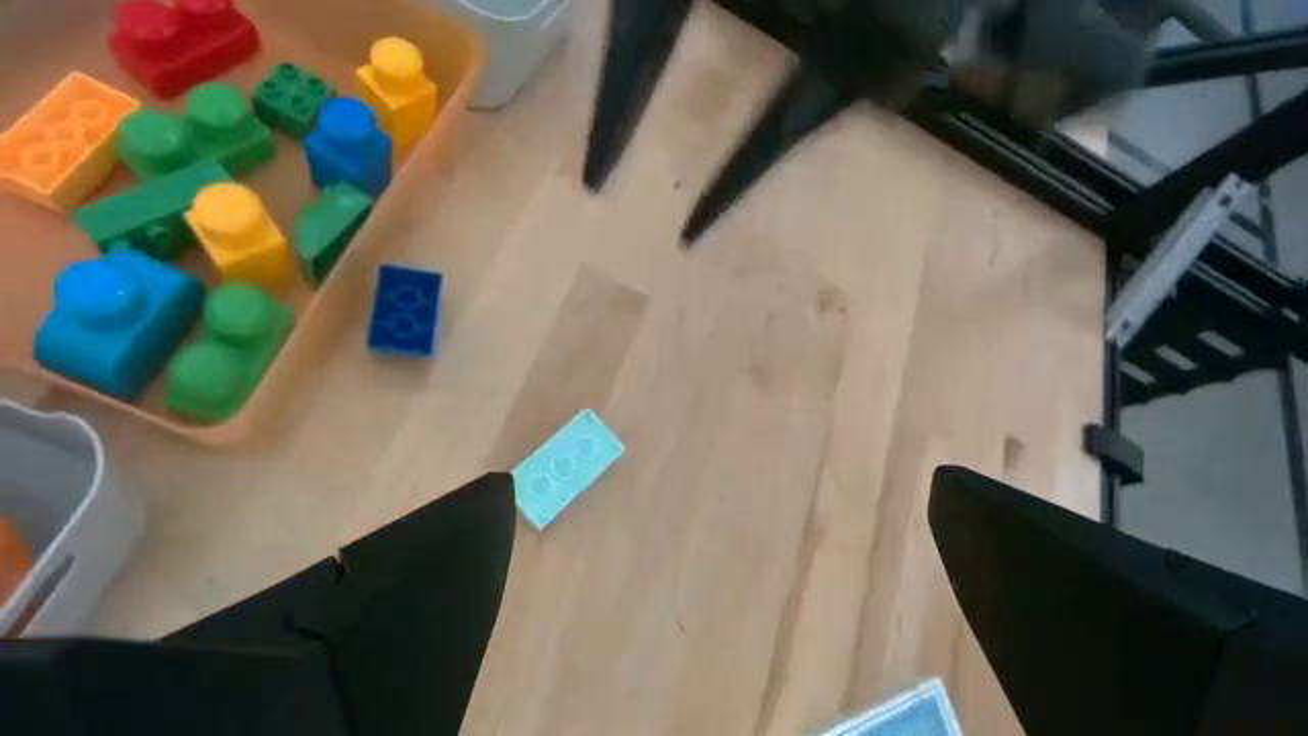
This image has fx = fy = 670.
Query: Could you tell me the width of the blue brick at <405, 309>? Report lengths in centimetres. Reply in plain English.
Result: The blue brick at <405, 309> is approximately 3.4 cm in width.
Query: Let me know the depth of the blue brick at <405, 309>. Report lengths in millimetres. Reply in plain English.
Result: From the lens, the blue brick at <405, 309> is about 340 mm away.
